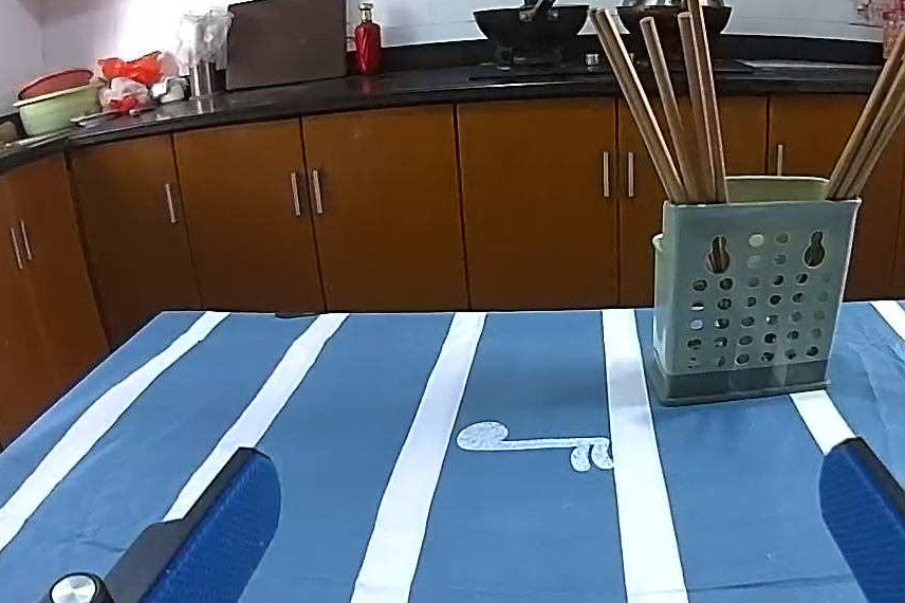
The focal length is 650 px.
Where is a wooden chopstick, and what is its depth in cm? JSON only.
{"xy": [608, 25], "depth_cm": 34.8}
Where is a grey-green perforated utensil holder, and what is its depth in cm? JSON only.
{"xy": [750, 278], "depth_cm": 41.1}
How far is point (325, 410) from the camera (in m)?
0.44
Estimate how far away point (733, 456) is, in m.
0.38
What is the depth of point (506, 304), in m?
1.66
